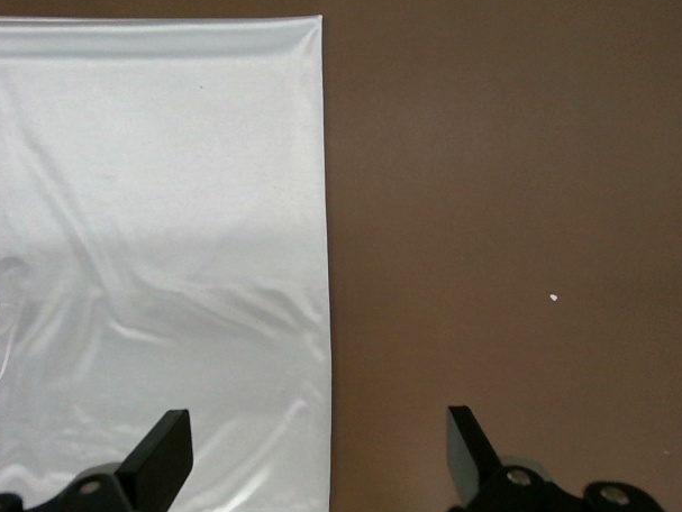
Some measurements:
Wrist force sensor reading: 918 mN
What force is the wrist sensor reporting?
The wrist sensor is reporting 918 mN.
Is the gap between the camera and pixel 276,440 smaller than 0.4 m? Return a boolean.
false
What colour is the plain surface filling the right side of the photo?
Brown
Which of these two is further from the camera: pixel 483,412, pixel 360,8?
Looks like pixel 483,412.
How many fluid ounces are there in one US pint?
There are 16 US fluid ounces in one US pint.
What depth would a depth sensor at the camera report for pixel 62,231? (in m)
Roughly 0.561 m.
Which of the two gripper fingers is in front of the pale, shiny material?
The left finger is in front of the pale, shiny material.
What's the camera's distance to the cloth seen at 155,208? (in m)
It's 0.556 m away.
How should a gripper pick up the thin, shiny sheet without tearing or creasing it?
Pinch it gently near an edge or corner and lift it slowly.
